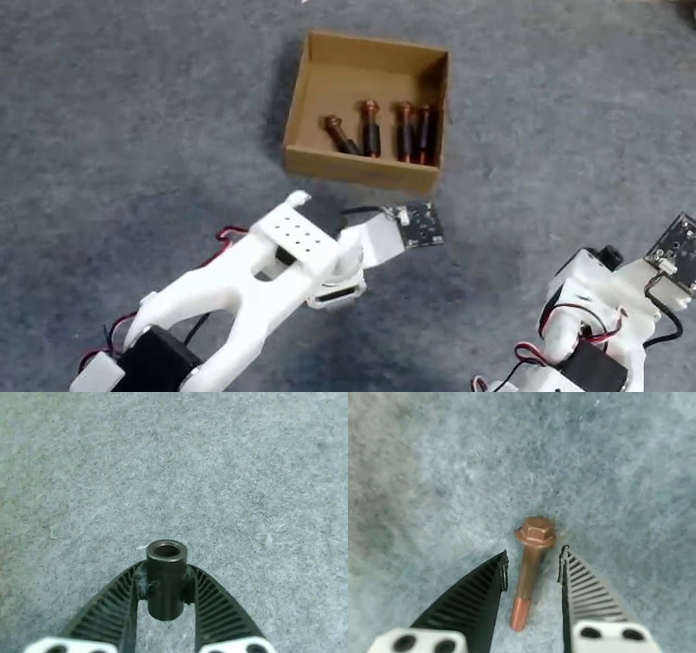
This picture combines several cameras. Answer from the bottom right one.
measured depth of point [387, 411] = 0.118 m.
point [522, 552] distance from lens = 0.140 m.
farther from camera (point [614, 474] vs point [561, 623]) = Point [561, 623].
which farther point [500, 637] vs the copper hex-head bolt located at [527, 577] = Point [500, 637].
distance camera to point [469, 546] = 0.141 m.
